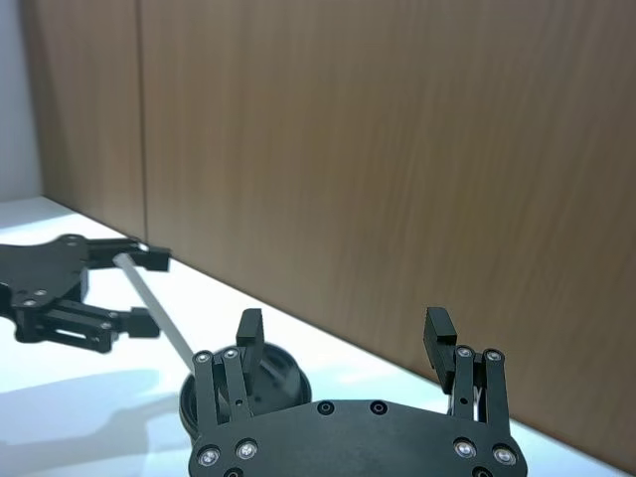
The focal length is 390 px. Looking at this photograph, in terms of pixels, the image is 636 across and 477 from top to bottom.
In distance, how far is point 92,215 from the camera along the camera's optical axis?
2.634 ft

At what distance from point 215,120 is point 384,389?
405mm

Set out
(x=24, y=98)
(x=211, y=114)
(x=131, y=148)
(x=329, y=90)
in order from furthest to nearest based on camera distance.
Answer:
(x=24, y=98) > (x=131, y=148) > (x=211, y=114) > (x=329, y=90)

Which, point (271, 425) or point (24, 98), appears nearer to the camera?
point (271, 425)

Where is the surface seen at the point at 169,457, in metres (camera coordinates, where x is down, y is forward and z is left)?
(0.181, 0.319, 0.122)

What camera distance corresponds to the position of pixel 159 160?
630mm

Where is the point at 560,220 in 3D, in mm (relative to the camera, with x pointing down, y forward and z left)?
(-15, 336, -209)

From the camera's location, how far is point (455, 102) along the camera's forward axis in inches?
14.23

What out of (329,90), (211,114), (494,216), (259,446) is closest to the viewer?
(259,446)

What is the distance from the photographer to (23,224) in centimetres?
73.6

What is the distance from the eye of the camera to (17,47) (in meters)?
0.809

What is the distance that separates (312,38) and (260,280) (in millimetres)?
324

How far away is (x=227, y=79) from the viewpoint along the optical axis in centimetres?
50.7

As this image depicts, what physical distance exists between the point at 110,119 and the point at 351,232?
0.500 metres

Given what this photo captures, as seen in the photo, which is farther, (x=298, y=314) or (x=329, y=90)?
(x=298, y=314)

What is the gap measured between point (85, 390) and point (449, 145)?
42.1 cm

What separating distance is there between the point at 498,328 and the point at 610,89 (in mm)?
230

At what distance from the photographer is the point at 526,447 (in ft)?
1.206

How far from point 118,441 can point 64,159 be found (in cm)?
69.2

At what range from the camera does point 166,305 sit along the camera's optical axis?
1.729 feet

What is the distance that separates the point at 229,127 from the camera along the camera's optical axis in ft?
1.728

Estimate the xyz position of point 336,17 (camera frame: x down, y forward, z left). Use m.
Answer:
(-0.230, 0.406, -0.019)
